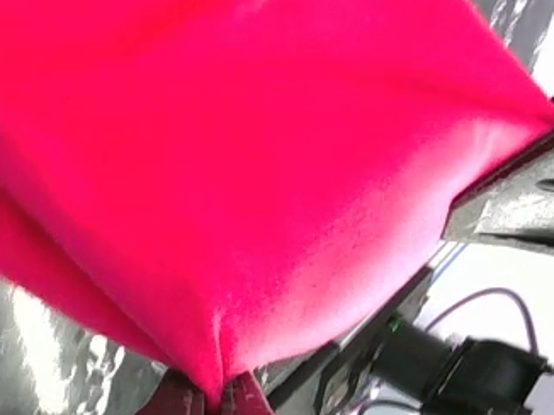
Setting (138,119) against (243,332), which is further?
(138,119)

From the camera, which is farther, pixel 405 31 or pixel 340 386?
pixel 340 386

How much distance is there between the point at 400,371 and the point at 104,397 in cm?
36.0

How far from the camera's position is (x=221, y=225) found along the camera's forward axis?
0.512ft

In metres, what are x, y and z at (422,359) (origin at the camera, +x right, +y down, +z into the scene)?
(0.128, 0.135, 0.585)

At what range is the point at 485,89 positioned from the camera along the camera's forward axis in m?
0.225

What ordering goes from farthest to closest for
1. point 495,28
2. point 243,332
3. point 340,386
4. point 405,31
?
point 340,386, point 495,28, point 405,31, point 243,332

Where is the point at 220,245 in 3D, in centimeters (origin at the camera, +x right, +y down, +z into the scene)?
(-1.3, 0.9, 15.1)

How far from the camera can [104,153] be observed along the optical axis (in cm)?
15.4

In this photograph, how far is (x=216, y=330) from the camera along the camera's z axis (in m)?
0.131

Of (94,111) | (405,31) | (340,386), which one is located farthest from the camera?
(340,386)

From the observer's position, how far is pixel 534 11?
0.610 metres

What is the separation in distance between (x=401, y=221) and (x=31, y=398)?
157 millimetres

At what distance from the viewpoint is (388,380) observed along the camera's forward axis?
1.969 ft

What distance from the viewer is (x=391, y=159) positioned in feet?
0.657

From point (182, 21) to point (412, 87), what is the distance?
0.075 m

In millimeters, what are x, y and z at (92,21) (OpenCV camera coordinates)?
(-48, -47, 172)

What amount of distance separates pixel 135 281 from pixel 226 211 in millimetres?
34

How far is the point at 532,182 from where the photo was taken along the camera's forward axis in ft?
0.769

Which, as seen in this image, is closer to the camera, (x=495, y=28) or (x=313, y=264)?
(x=313, y=264)

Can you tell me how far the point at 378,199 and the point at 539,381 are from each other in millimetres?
417

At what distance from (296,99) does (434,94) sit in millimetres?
49

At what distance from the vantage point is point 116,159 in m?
0.155
